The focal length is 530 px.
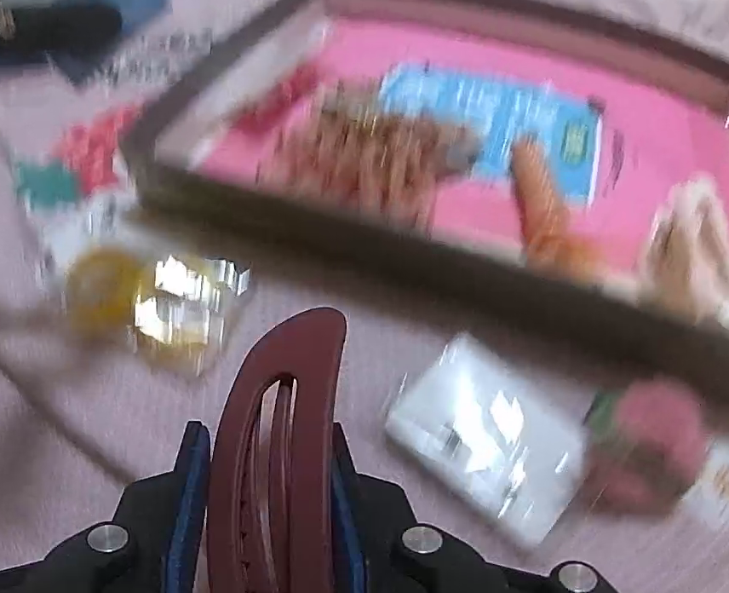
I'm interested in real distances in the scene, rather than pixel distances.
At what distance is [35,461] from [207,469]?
10.8cm

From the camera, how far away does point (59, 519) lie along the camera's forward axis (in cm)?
15.0

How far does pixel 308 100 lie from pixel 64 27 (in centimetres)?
17.4

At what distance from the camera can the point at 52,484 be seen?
0.516 feet

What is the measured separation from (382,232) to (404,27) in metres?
0.23

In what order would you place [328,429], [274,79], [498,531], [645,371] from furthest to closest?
[274,79] > [645,371] > [498,531] > [328,429]

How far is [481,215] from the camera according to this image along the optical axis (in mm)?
222

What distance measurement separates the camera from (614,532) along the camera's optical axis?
142 mm

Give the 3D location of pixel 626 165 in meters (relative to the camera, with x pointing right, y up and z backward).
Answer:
(0.137, 0.066, -0.239)

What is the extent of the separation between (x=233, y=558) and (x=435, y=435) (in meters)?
0.08

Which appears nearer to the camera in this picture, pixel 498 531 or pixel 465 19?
pixel 498 531

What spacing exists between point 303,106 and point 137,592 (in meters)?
0.26

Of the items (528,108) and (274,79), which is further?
(274,79)

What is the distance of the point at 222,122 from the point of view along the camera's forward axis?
27.1 cm

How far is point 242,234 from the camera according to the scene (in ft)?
0.72

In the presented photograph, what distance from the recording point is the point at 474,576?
7.2 centimetres

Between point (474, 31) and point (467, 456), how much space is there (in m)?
0.28

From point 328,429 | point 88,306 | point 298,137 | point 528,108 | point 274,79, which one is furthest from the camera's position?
point 274,79

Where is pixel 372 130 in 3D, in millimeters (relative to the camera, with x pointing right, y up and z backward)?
(5, 70, -214)

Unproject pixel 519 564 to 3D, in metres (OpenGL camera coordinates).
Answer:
(0.050, -0.080, -0.140)

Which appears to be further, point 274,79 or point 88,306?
point 274,79

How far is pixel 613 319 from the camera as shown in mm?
161

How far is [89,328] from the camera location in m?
0.20
